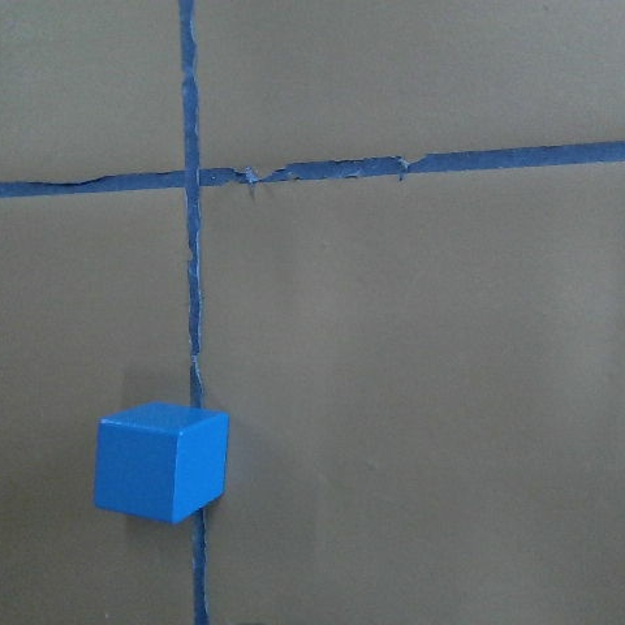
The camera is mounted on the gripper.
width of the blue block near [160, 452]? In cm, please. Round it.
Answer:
7 centimetres
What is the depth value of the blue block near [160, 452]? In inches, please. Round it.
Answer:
12 inches
